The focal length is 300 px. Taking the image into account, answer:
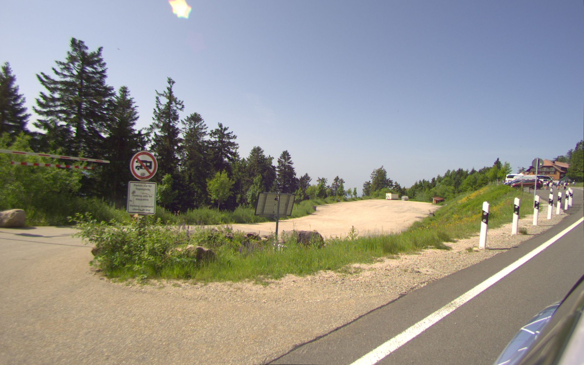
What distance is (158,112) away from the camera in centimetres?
5044

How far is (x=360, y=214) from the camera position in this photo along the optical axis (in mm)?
56007

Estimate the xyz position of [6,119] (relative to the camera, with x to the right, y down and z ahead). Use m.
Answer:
(-32.02, -6.48, 34.39)

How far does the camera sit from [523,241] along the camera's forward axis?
7.57m

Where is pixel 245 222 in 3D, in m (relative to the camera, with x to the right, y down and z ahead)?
(-4.49, 4.44, 32.13)

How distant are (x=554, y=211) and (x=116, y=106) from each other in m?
47.4

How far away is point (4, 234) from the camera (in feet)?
32.7

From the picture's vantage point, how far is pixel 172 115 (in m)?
51.2

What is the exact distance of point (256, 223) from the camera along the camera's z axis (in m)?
31.8

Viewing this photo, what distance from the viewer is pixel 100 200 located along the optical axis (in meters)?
39.7

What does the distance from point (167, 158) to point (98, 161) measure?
10981mm

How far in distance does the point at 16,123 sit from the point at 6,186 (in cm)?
2929

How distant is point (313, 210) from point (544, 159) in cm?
4030

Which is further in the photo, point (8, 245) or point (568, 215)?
point (568, 215)

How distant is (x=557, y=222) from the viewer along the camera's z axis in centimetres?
1115

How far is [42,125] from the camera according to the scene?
38344 mm

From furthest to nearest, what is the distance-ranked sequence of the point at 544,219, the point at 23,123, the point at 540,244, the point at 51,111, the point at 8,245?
1. the point at 51,111
2. the point at 23,123
3. the point at 544,219
4. the point at 8,245
5. the point at 540,244

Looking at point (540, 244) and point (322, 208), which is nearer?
point (540, 244)

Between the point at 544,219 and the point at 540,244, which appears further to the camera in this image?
the point at 544,219

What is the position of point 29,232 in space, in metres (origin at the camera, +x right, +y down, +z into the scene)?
(-9.27, 1.85, 10.82)

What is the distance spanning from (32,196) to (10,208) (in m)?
1.33

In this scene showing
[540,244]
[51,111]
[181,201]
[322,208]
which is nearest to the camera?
[540,244]

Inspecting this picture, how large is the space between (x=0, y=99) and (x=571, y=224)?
49.4m
